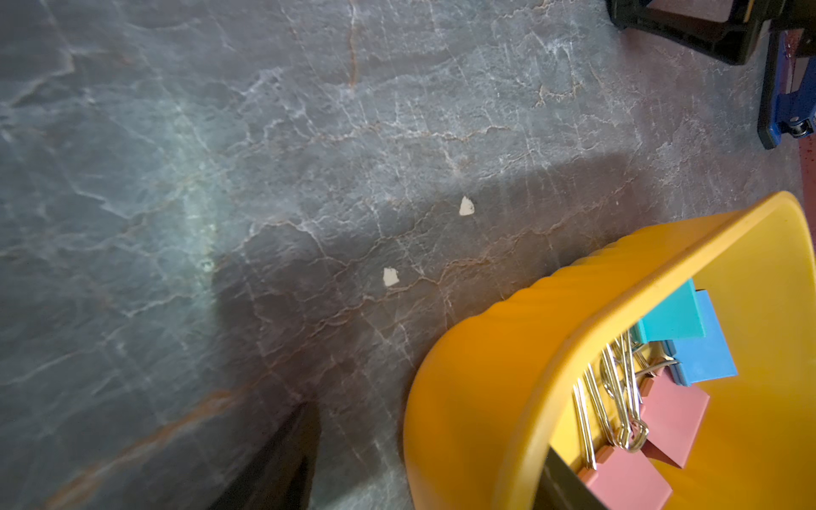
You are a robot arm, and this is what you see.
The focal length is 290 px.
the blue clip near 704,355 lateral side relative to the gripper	Right.
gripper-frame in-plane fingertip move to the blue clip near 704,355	Right by 18.1 cm / down by 4.2 cm.
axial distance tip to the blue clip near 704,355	6.6 cm.
